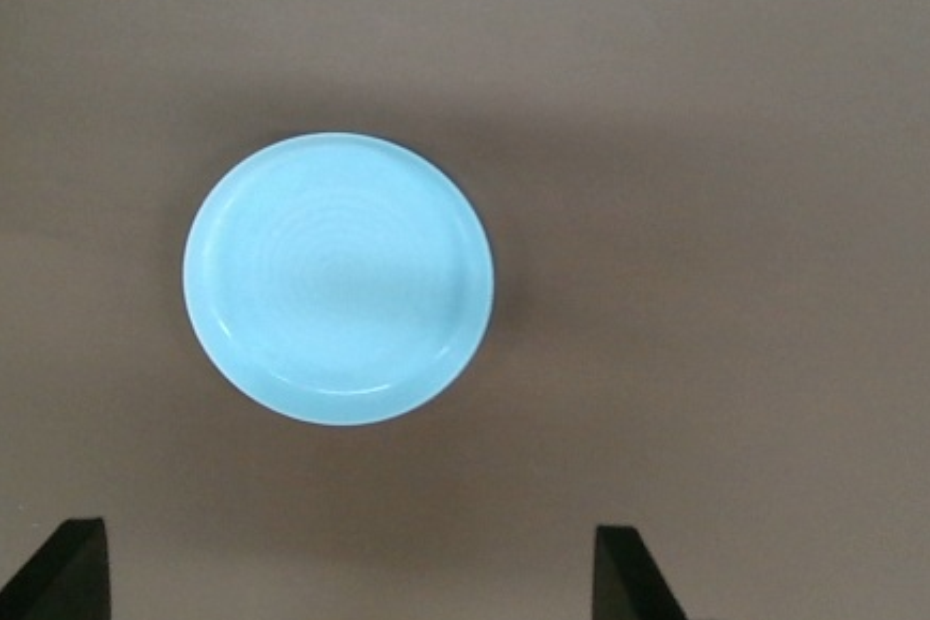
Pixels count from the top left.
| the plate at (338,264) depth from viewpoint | 51 centimetres |
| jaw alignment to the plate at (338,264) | 3 centimetres to the left; 1 centimetre up |
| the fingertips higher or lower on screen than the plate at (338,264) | lower |
